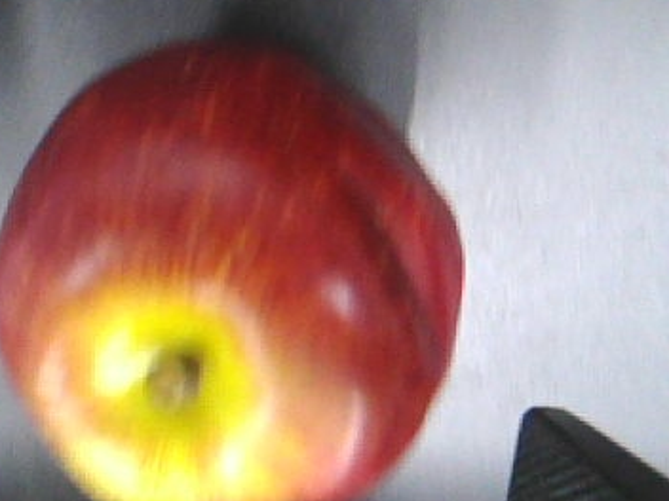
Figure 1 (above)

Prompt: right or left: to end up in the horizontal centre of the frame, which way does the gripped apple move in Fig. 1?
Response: right

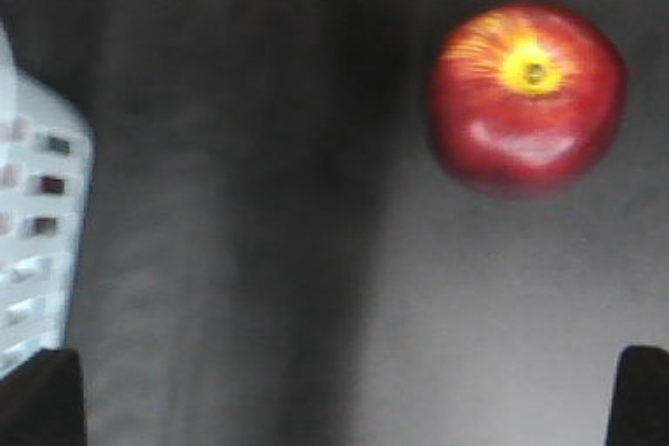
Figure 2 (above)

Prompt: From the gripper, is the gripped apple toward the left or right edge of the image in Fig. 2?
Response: right

